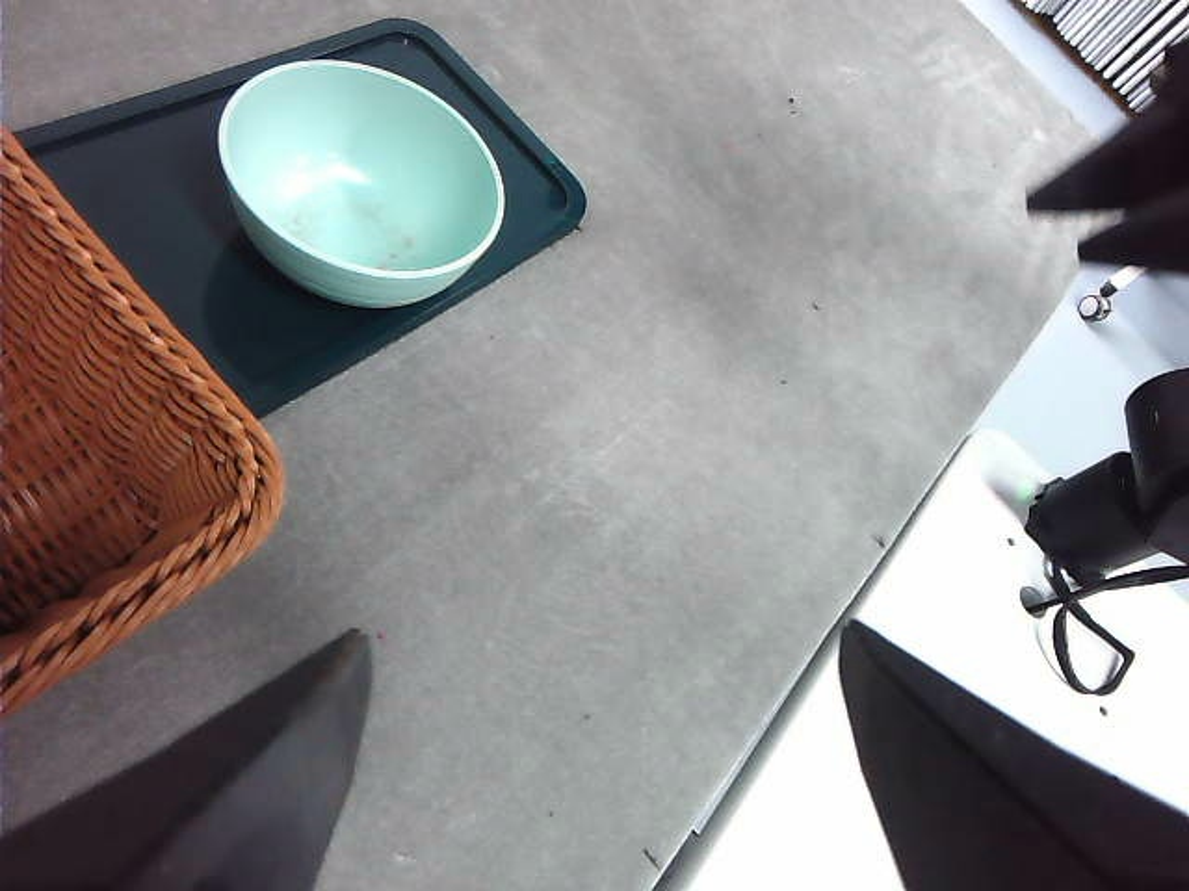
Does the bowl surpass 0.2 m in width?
no
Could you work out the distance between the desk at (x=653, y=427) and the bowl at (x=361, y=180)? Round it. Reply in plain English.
Straight line: 0.19 m.
